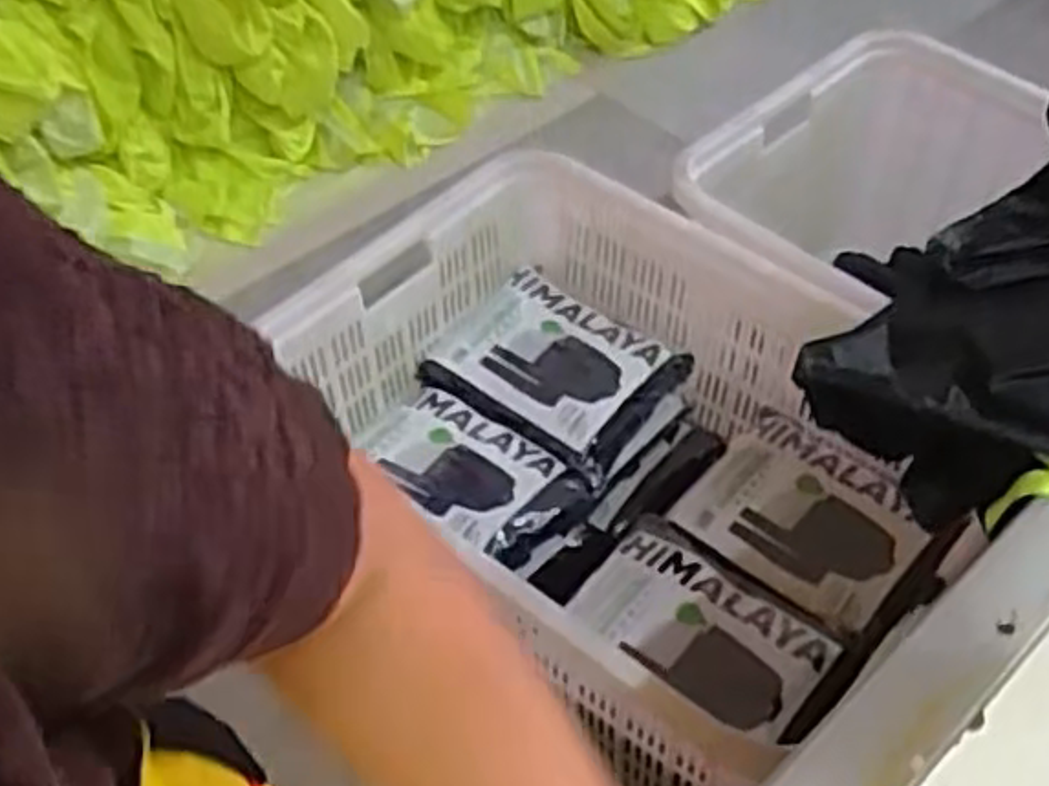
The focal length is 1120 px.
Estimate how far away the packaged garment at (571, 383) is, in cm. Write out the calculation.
Endpoints: (463, 320), (647, 424)
Actual size ≈ 29.0 cm
Size in pixels = √((647 − 463)² + (424 − 320)²) = 211 px
Depth = focal length × actual size ÷ size in pixels = 1120 × 29.0 ÷ 211 = 153.9 cm
